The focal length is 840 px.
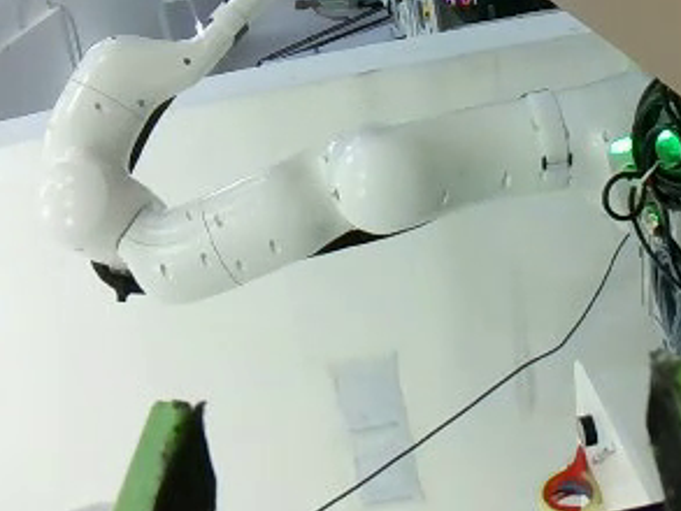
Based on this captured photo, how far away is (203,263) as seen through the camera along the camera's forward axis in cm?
89.5

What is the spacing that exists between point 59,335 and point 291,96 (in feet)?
2.533

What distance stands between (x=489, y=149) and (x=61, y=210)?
1.555ft

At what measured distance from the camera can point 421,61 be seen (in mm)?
1580

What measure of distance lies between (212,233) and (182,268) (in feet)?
0.169

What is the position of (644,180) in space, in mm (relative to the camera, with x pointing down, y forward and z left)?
(-73, 803, -307)

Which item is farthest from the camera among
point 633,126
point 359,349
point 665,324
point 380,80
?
point 359,349

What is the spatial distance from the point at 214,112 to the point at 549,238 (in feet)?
2.324

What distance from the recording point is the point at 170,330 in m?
1.789

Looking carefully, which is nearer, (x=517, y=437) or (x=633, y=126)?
(x=633, y=126)

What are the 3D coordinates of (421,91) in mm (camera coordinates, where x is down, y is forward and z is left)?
(-317, 1587, -156)

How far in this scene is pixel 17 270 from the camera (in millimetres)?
1772

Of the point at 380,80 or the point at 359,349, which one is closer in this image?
the point at 380,80

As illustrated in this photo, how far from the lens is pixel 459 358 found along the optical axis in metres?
1.750

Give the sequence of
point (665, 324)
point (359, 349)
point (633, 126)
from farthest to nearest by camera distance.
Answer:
1. point (359, 349)
2. point (665, 324)
3. point (633, 126)

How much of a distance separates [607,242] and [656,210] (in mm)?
821

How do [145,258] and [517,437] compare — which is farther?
[517,437]

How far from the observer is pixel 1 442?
1.965 metres

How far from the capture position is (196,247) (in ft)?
2.921

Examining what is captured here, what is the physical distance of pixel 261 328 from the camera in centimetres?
175.4

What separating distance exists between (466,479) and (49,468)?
1022mm

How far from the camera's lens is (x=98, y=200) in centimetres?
89.0

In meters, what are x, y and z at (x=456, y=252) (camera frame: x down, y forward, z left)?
(-0.006, 1.652, -0.230)
